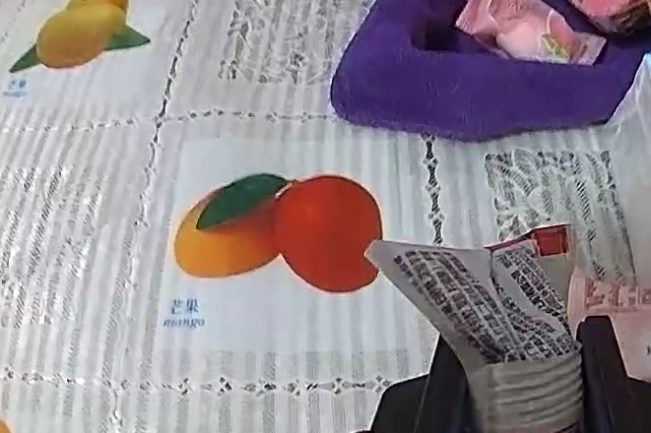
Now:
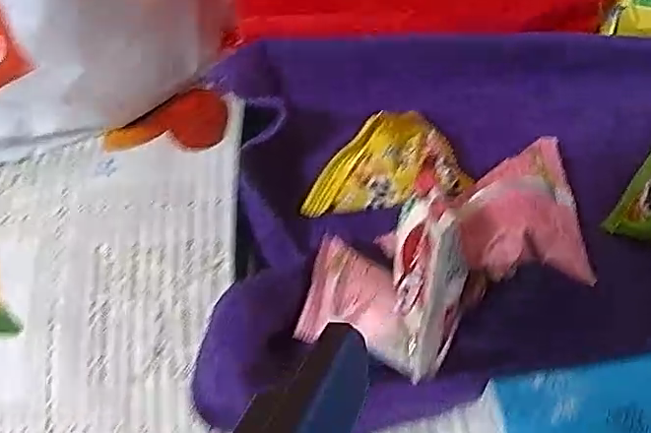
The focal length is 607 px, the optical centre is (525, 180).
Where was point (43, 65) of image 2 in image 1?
out of view
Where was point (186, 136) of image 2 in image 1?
out of view
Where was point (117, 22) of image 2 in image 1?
out of view
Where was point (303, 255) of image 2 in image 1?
out of view
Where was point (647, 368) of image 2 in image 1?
out of view
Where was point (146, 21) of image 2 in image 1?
out of view
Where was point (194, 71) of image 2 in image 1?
out of view
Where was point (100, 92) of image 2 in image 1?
out of view
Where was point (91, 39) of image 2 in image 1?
out of view
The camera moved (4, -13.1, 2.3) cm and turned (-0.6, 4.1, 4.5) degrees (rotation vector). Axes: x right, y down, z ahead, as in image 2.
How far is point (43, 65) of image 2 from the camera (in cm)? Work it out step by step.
Same point in image 1: out of view, so can't triangulate
Depth by eye ≈ 22.6 cm
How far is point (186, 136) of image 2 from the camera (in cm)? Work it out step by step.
Same point in image 1: out of view, so can't triangulate
Depth by eye ≈ 31.1 cm
